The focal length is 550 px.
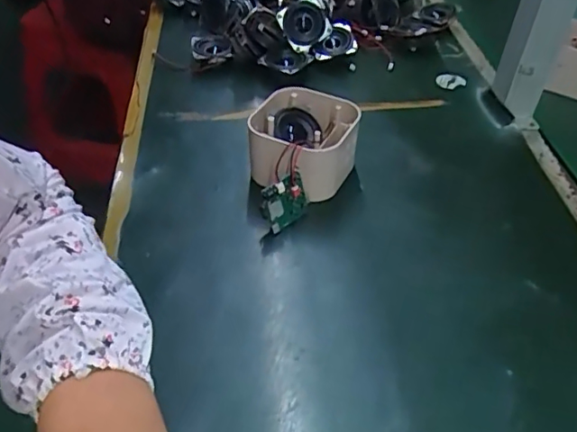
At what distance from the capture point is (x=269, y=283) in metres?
0.431

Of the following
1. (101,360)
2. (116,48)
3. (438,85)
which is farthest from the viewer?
(116,48)

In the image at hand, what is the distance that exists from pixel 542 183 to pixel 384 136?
16.0cm

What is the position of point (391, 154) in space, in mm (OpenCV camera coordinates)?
(104, -62, 549)

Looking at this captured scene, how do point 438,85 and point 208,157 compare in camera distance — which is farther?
point 438,85

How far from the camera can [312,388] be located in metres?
0.368

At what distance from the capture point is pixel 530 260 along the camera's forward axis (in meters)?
0.444

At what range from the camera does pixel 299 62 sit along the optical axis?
657mm

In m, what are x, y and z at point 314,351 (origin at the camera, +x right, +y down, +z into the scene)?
(0.018, 0.096, 0.387)

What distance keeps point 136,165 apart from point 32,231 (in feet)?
0.631

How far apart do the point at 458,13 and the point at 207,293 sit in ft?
1.849

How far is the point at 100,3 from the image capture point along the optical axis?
3.554 feet

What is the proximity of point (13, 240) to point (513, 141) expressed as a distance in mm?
464

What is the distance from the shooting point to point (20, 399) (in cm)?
30.1

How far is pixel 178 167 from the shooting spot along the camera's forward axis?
1.718ft

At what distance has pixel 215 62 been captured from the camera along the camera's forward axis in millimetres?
655

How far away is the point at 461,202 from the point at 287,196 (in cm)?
16.0

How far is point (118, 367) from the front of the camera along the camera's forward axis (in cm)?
30.4

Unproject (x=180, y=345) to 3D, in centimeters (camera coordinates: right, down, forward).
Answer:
(-7.6, 9.1, 38.6)

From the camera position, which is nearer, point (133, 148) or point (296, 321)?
point (296, 321)

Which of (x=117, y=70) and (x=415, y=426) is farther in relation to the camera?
(x=117, y=70)

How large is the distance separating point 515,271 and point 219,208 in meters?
0.253

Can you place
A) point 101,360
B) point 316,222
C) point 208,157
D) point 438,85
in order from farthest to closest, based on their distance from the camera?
point 438,85 > point 208,157 > point 316,222 > point 101,360
